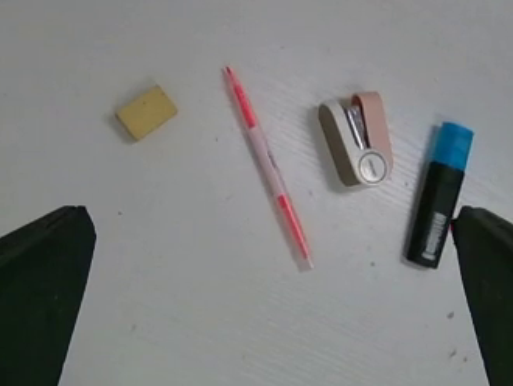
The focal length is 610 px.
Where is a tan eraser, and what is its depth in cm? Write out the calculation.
Position in the image: (146, 111)
Opposite edges: (126, 127), (166, 98)
Size in pixels = sqrt((166 - 126)^2 + (127 - 98)^2) = 49 px
True size: about 3.1 cm
Depth = focal length * true size / size in pixels = 610 * 3.1 / 49 = 38.6 cm
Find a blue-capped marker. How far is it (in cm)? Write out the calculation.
Position in the image: (437, 193)
Opposite edges: (419, 265), (456, 124)
Size in pixels = sqrt((456 - 419)^2 + (265 - 124)^2) = 146 px
True size: about 10.5 cm
Depth = focal length * true size / size in pixels = 610 * 10.5 / 146 = 43.9 cm
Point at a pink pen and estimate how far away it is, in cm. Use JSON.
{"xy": [266, 167], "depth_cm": 40.6}
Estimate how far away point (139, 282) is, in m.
0.373
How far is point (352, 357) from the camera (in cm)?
40.8
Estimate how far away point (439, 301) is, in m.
0.434
